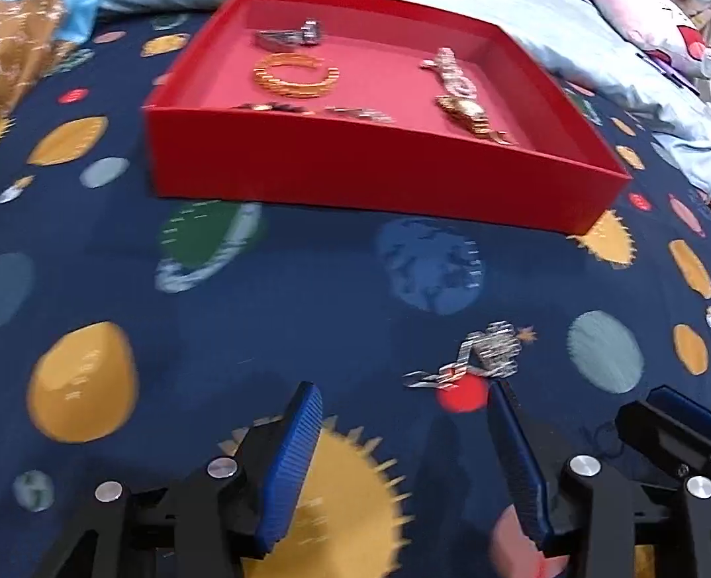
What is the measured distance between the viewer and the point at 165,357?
136 millimetres

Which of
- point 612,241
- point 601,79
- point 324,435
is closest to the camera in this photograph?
point 324,435

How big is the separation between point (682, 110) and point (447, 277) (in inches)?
24.13

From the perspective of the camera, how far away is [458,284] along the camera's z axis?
18.1 centimetres

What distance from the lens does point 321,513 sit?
0.118 meters

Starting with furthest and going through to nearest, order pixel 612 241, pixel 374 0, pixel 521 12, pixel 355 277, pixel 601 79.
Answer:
1. pixel 521 12
2. pixel 601 79
3. pixel 374 0
4. pixel 612 241
5. pixel 355 277

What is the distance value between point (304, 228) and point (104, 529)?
0.483ft

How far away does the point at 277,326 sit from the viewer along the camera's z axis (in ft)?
0.502

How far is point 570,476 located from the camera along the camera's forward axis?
2.66 inches

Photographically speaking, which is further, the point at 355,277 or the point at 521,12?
the point at 521,12

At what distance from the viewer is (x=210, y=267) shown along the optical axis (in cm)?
16.2

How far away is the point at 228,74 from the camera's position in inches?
9.87

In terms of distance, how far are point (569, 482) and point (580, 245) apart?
0.186 meters

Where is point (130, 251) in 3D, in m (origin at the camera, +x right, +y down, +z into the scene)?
(-0.099, -0.016, 0.159)

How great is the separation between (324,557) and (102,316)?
0.390 feet

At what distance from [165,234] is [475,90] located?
0.277 meters

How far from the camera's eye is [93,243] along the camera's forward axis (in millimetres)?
156

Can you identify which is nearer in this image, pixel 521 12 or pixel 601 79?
pixel 601 79

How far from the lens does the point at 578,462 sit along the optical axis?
0.071 meters

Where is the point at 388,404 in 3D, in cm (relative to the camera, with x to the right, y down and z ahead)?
(1.1, 4.2, 14.4)

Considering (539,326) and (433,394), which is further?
(539,326)

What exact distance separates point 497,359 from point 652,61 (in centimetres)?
103.9

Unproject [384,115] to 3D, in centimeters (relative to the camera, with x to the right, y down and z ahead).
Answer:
(1.7, -11.4, 25.1)
